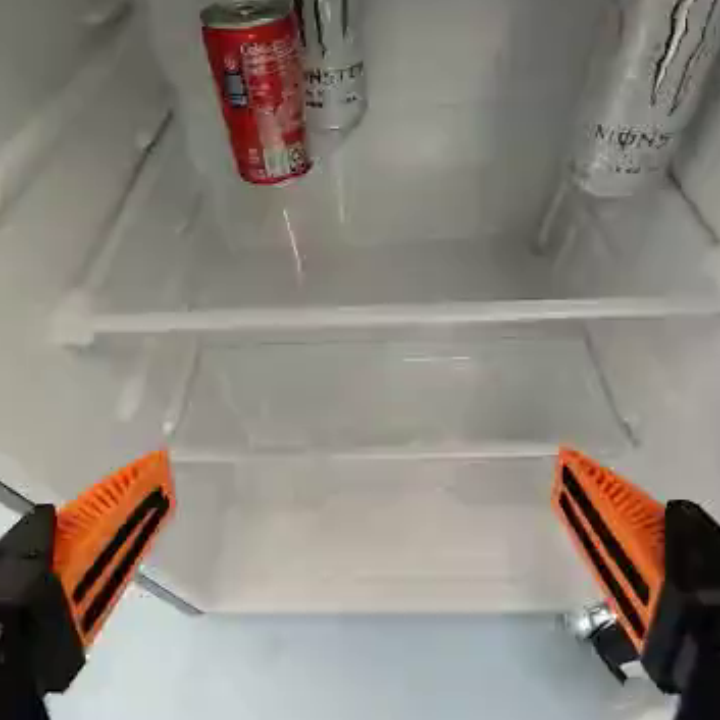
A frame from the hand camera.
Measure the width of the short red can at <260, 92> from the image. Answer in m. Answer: Roughly 0.055 m
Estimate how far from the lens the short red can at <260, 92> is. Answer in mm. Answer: Roughly 298 mm
